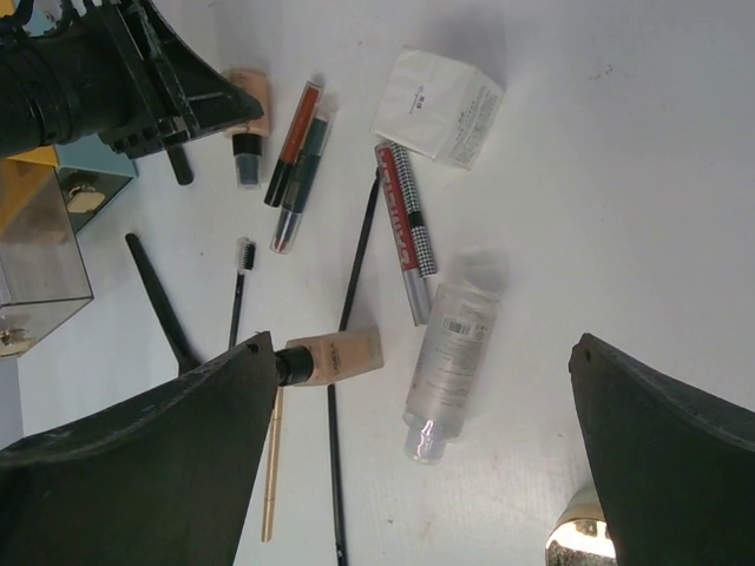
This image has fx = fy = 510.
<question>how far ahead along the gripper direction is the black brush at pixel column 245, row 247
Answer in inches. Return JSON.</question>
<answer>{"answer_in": 8.7}</answer>
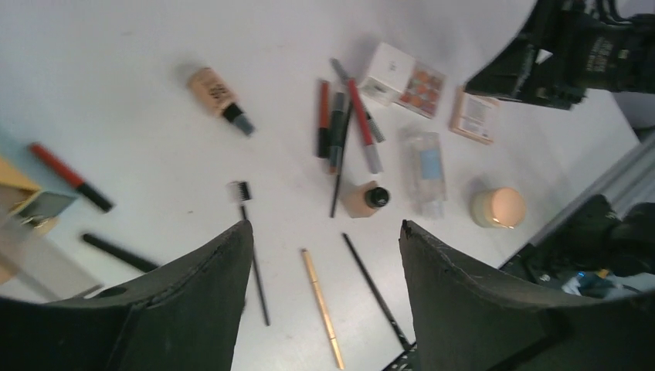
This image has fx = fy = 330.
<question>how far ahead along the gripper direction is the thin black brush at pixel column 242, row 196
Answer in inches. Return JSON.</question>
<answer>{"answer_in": 6.6}</answer>
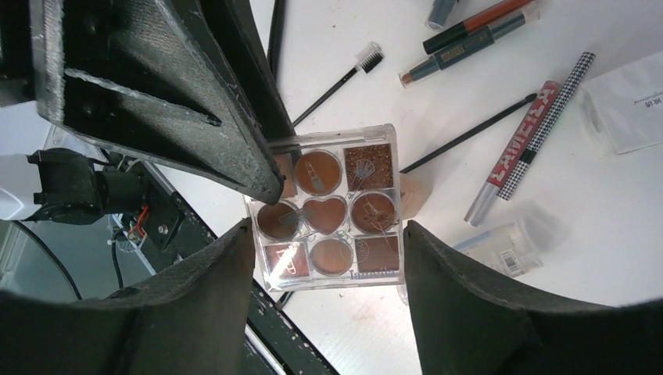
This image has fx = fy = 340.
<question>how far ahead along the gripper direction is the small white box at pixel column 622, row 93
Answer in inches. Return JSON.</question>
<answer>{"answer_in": 3.9}</answer>
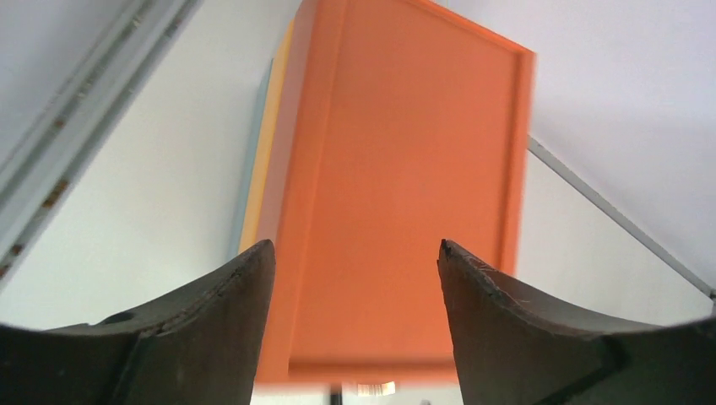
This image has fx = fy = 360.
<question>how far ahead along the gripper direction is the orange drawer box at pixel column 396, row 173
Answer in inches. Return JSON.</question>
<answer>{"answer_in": 2.6}</answer>
